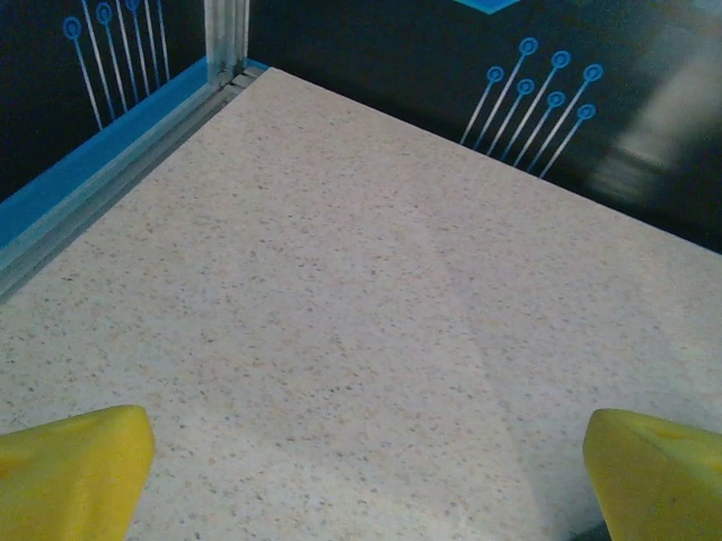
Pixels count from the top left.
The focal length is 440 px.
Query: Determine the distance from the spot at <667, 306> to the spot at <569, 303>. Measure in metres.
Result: Estimated: 0.12 metres.
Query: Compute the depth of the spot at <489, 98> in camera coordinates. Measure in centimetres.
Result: Roughly 51 centimetres from the viewpoint.
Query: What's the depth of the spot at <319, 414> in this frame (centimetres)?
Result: 30 centimetres, roughly.
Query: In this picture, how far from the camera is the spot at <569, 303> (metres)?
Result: Approximately 0.42 metres.
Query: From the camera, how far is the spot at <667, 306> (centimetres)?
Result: I'd estimate 45 centimetres.
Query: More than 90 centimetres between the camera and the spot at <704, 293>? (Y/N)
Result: N
